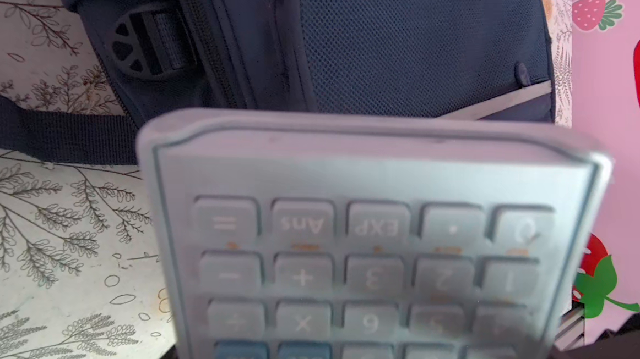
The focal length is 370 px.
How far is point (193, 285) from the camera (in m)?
0.062
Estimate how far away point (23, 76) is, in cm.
16.8
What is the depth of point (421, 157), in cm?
5.6
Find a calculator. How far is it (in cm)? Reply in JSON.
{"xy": [365, 254], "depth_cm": 6.2}
